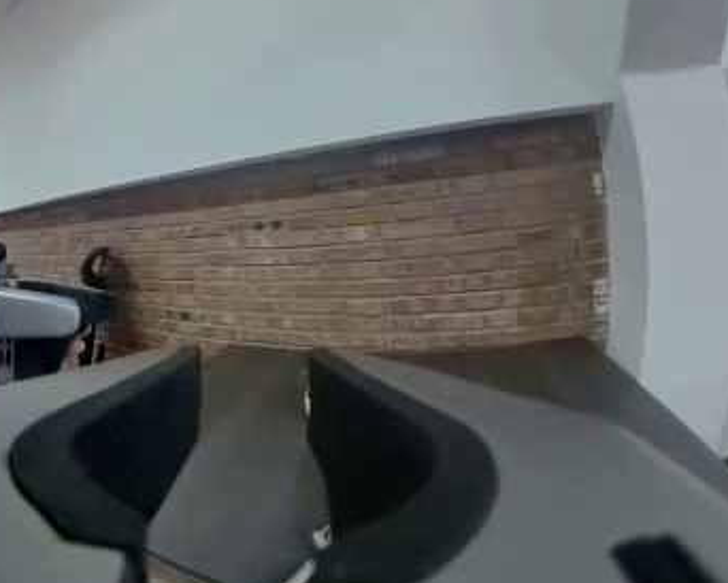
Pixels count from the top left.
The point at (435, 20) is further than the point at (309, 473) by how much, in millimetres?

Approximately 148 mm.

Which is closer: the point at (282, 15), the point at (92, 235)?

It's the point at (282, 15).

Between the point at (282, 15) and the point at (435, 20), how far is it, in millimetres?

They're about 492 mm apart.

How far does the camera sit from the point at (18, 35), in millimetres?

Somewhere near 869 mm.

How far is the point at (309, 473) from the point at (92, 296), in millimetres?

roughly 549 mm

